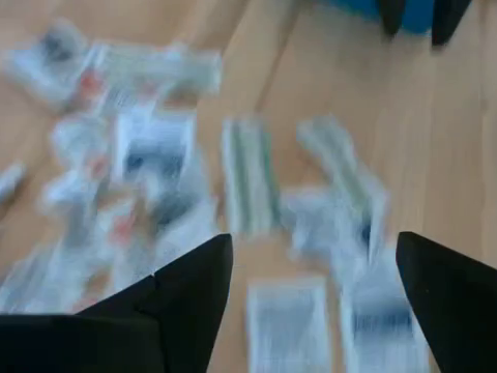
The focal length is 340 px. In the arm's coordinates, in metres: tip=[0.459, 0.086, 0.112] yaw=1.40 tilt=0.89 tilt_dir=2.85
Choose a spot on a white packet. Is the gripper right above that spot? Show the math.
White packet: at (287, 315)
Spot straight below the gripper: (273, 307)
Gap right in the picture: about 0.009 m
Gap up in the picture: about -0.005 m
Picture right, in the arm's axes = (cos(yaw), sin(yaw)) = (cos(1.40), sin(1.40)) = (0.170, 0.985)
Picture up, in the arm's axes = (-sin(yaw), cos(yaw)) = (-0.985, 0.170)
Move = gap right * picture right + gap up * picture up = 0.009 * (0.170, 0.985) + (-0.005) * (-0.985, 0.170) = (0.006, 0.008) m
Target = tip + move = (0.459, 0.086) + (0.006, 0.008) = (0.465, 0.094) m
Distance to move = sqrt(0.006^2 + 0.008^2) = 0.010 m
Lined up (within 0.02 m)? 0.010 < 0.02, so yes
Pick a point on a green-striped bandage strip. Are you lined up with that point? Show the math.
Green-striped bandage strip: at (253, 205)
Spot straight below the gripper: (273, 307)
Gap right in the picture: about -0.014 m
Gap up in the picture: about 0.065 m
Picture right, in the arm's axes = (cos(yaw), sin(yaw)) = (cos(1.40), sin(1.40)) = (0.170, 0.985)
Picture up, in the arm's axes = (-sin(yaw), cos(yaw)) = (-0.985, 0.170)
Move = gap right * picture right + gap up * picture up = -0.014 * (0.170, 0.985) + 0.065 * (-0.985, 0.170) = (-0.066, -0.003) m
Target = tip + move = (0.459, 0.086) + (-0.066, -0.003) = (0.393, 0.083) m
Distance to move = sqrt((-0.066)^2 + (-0.003)^2) = 0.066 m
Lined up (within 0.02 m)? 0.066 >= 0.02, so no
